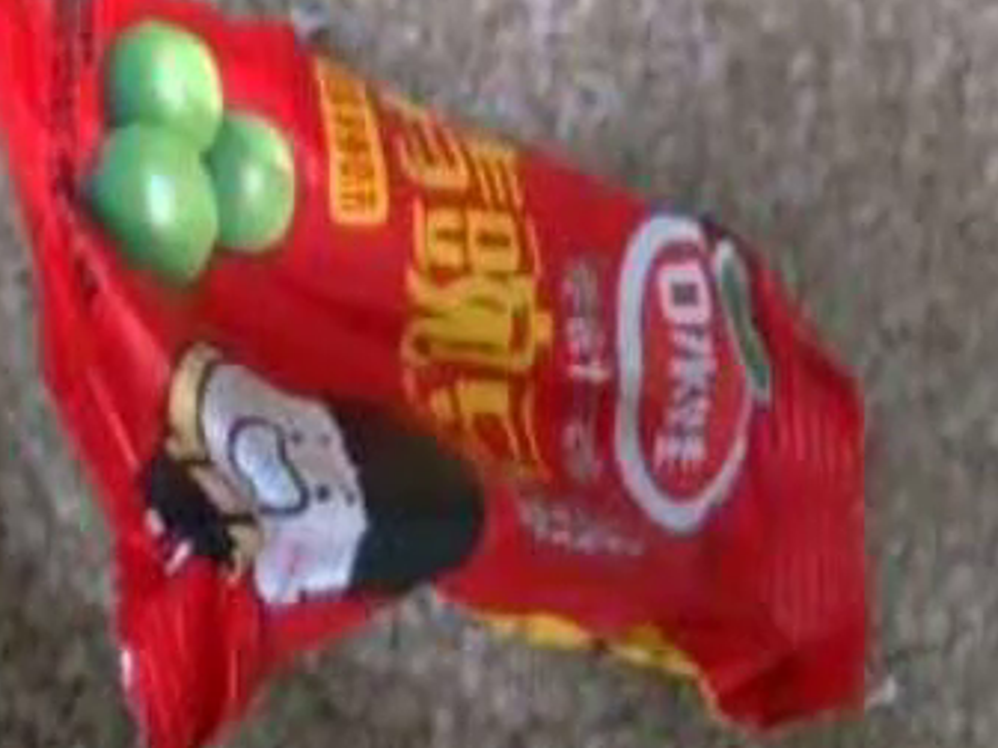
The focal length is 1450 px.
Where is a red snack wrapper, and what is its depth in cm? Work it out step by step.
Location: (408, 384)
Opposite edges: (46, 370), (791, 300)
Apparent size = √((791 - 46)² + (370 - 300)²) = 748 px
Real size ≈ 5.9 cm
Distance = focal length × real size / apparent size = 1450 × 5.9 / 748 = 11.4 cm
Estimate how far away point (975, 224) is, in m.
0.125
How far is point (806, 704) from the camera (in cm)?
11.3
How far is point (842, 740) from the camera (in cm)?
12.3
